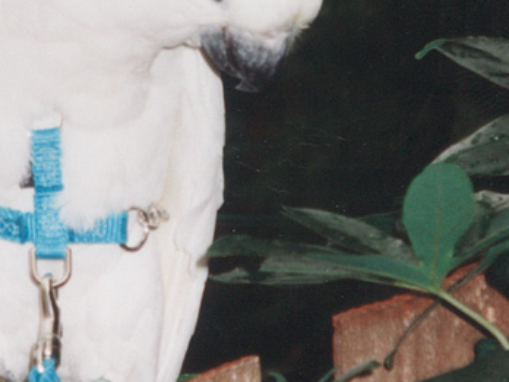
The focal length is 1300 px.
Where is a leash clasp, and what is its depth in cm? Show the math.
Pixel: (48, 312)
Edges: (43, 371), (68, 249)
Size in pixels = sqrt((68 - 43)^2 + (371 - 249)^2) = 125 px
Actual size: about 4.9 cm
Distance = focal length * actual size / size in pixels = 1300 * 4.9 / 125 = 51.0 cm
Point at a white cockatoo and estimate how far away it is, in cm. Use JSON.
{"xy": [111, 94], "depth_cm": 57.7}
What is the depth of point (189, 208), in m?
0.65
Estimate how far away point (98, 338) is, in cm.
63.8
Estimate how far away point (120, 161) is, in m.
0.59
